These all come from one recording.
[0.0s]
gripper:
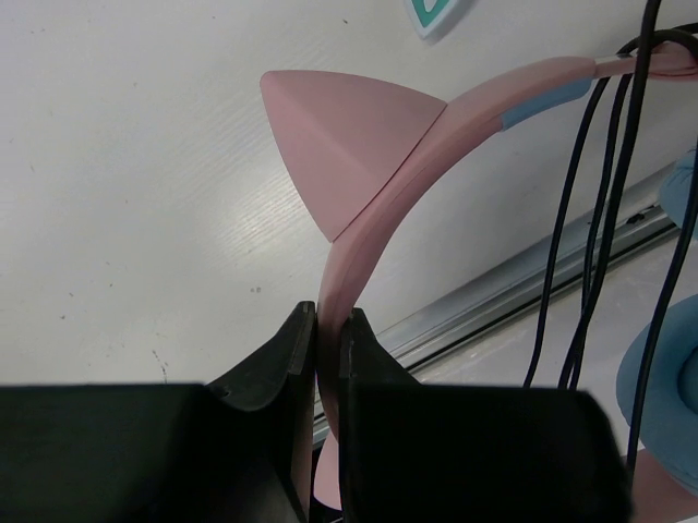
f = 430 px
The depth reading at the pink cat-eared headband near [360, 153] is 109 mm.
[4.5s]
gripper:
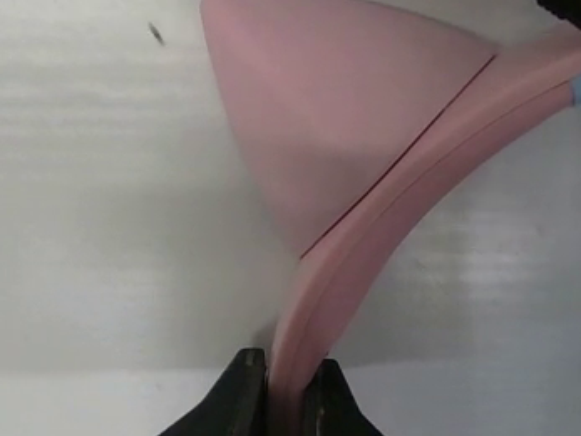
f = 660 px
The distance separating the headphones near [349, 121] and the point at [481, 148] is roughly 22 mm.
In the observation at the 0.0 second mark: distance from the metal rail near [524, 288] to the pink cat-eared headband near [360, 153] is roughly 240 mm
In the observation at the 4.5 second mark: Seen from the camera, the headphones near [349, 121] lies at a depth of 110 mm.
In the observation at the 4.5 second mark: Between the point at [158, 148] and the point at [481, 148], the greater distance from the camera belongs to the point at [158, 148].
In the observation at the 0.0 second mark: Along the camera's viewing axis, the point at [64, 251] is 364 mm out.
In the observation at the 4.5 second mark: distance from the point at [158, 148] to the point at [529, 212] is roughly 78 mm
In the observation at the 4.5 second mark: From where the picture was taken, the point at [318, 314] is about 117 mm away.
